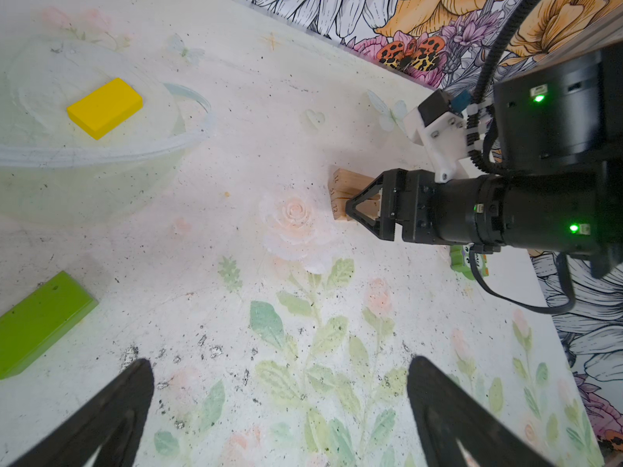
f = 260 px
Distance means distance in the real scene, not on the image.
The straight-line distance between the spot at [494, 128] and the spot at [274, 95] is 26.9 centimetres.
Between the spot at [494, 128] and the spot at [276, 394], the one lying at greater depth is the spot at [276, 394].
The spot at [92, 313] is at a depth of 19.5 centimetres.
The camera is separated from the spot at [274, 95] by 36.7 centimetres.
Of the two, the spot at [69, 146] and the spot at [13, 439], the one nearest the camera is the spot at [13, 439].
The distance between the lens and the spot at [266, 452] is 23.8 centimetres.
Measured in 3D, the distance from the spot at [13, 439] to the spot at [69, 146] is 21.4 centimetres.
